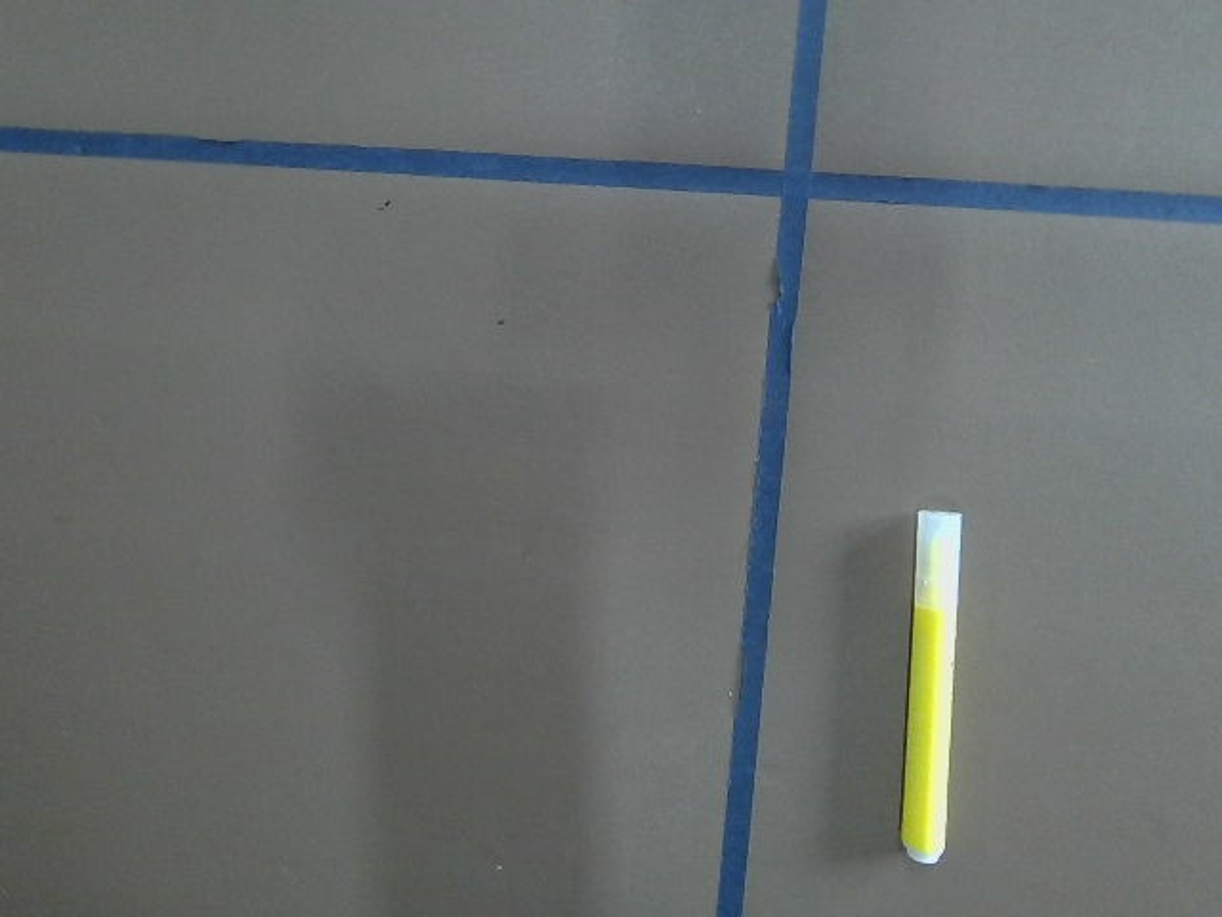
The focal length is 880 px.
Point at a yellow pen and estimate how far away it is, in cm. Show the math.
Pixel: (936, 583)
Opposite edges: (922, 862), (940, 513)
Size in pixels = √((940 - 922)² + (862 - 513)²) = 349 px
Real size ≈ 13.2 cm
Depth = focal length × real size / size in pixels = 880 × 13.2 / 349 = 33.3 cm
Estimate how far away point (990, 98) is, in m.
0.330
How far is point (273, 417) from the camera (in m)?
0.355
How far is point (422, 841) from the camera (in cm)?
35.7
